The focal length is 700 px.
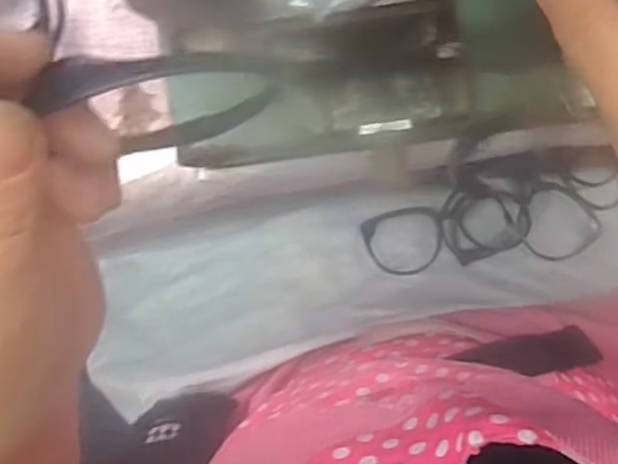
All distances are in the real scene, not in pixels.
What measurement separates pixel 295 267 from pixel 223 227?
8.6 centimetres

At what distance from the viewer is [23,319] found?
19.0cm

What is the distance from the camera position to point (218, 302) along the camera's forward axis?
595mm

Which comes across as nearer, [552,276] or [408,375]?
[408,375]

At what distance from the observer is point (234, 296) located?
59.3 centimetres

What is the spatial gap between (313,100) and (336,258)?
0.249 m

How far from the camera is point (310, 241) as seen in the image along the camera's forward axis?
59.7 cm

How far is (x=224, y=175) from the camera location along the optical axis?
0.441 meters

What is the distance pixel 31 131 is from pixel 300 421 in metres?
0.224

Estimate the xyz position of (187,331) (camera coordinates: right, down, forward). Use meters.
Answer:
(-0.093, 0.079, 0.588)

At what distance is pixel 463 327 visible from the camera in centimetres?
47.7

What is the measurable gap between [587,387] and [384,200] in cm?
23.8

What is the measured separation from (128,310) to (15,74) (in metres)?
0.472

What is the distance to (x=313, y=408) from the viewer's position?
0.361 metres

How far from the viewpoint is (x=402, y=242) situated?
0.591 metres

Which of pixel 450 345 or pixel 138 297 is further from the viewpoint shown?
pixel 138 297

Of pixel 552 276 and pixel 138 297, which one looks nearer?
pixel 552 276

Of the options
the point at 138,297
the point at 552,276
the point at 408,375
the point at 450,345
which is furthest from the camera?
the point at 138,297

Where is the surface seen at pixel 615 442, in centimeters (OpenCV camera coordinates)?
(12.8, 8.8, 27.5)

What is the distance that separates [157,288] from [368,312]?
18.6cm

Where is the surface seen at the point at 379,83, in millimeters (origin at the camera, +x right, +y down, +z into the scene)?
(35, -72, 342)

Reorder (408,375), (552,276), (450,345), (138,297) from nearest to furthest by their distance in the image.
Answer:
1. (408,375)
2. (450,345)
3. (552,276)
4. (138,297)

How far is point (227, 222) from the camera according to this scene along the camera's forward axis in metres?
0.639
